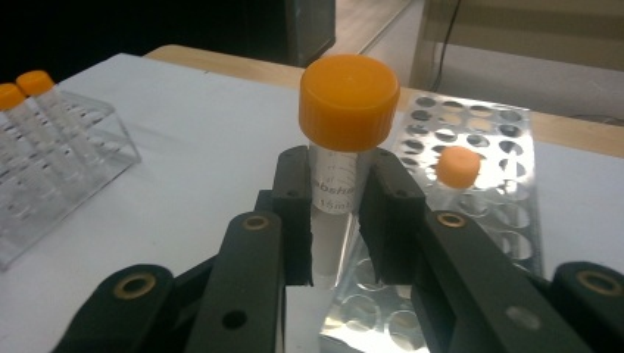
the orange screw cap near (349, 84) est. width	19 millimeters
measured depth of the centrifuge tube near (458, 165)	151 millimeters
